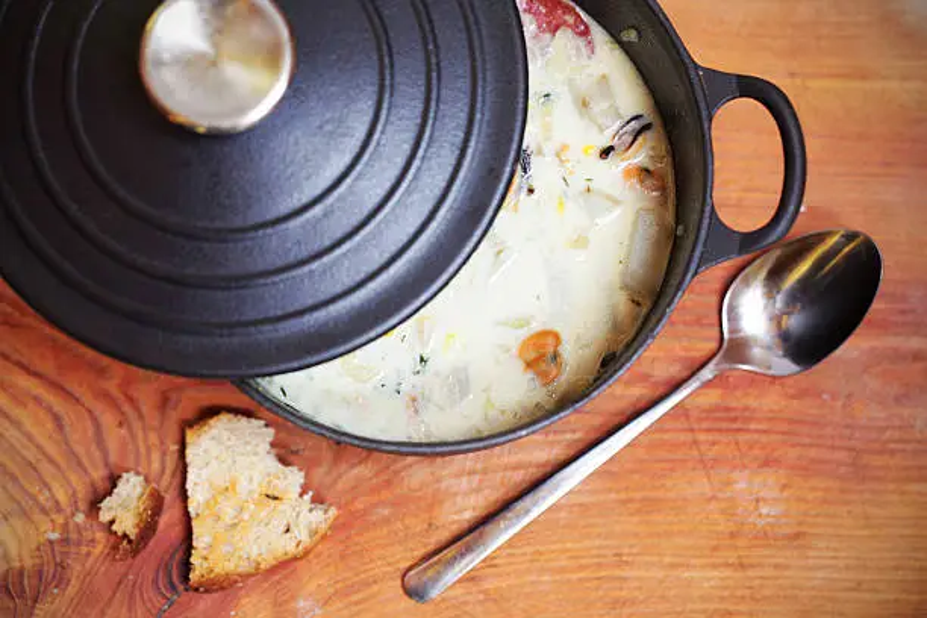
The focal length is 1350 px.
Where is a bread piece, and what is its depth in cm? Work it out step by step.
Position in the image: (244, 503)
Edges: (224, 412), (259, 571)
Span in the image = sqrt((259 - 224)^2 + (571 - 412)^2) = 163 px
Physical span ≈ 6.4 cm
Depth = focal length * physical span / span in the image = 1350 * 6.4 / 163 = 53.0 cm
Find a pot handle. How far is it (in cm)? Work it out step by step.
Position in the image: (792, 165)
Edges: (753, 252), (759, 79)
Span in the image = sqrt((759 - 753)^2 + (252 - 79)^2) = 173 px
Physical span ≈ 6.4 cm
Depth = focal length * physical span / span in the image = 1350 * 6.4 / 173 = 49.9 cm
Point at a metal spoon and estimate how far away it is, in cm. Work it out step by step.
Position in the image: (758, 340)
Edges: (408, 594), (876, 249)
Span in the image = sqrt((876 - 408)^2 + (594 - 249)^2) = 581 px
Physical span ≈ 23.8 cm
Depth = focal length * physical span / span in the image = 1350 * 23.8 / 581 = 55.3 cm
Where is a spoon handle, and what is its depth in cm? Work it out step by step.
Position in the image: (536, 500)
Edges: (409, 594), (721, 364)
Span in the image = sqrt((721 - 409)^2 + (594 - 364)^2) = 388 px
Physical span ≈ 15.3 cm
Depth = focal length * physical span / span in the image = 1350 * 15.3 / 388 = 53.2 cm
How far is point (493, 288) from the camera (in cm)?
52.7
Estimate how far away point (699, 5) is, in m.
0.57
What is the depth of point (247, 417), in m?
0.54
